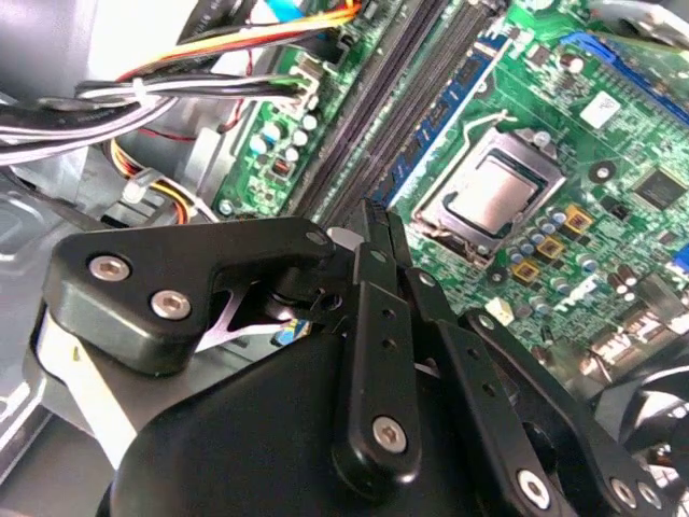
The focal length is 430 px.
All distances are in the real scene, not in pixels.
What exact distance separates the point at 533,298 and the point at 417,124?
0.413 ft

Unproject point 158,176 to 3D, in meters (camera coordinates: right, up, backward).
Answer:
(-0.091, 0.039, -0.209)

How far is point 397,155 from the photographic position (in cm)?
20.7

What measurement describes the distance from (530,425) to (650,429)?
0.14 metres

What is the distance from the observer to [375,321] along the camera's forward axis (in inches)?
3.47

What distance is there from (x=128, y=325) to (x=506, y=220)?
193 millimetres

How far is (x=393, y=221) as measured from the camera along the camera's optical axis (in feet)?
0.52

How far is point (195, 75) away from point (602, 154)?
0.597 feet

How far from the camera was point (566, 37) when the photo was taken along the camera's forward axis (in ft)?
0.54

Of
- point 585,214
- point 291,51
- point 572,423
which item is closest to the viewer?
point 572,423

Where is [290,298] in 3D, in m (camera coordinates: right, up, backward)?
(-0.014, -0.011, -0.112)

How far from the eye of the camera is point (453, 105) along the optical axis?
7.53 inches

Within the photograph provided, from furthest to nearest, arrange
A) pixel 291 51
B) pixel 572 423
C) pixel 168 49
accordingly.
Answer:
pixel 291 51
pixel 168 49
pixel 572 423

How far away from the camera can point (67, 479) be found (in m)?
0.20

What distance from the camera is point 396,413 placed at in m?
0.07

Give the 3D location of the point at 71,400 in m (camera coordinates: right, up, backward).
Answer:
(-0.052, -0.028, -0.080)

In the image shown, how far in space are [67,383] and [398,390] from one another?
0.06m

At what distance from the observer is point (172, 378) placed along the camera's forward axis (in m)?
0.07

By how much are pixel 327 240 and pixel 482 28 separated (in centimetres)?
12.2

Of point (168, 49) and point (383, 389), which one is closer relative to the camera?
point (383, 389)

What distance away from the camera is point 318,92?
180 millimetres

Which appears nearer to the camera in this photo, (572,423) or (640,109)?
(572,423)

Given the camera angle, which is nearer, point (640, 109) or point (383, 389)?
point (383, 389)
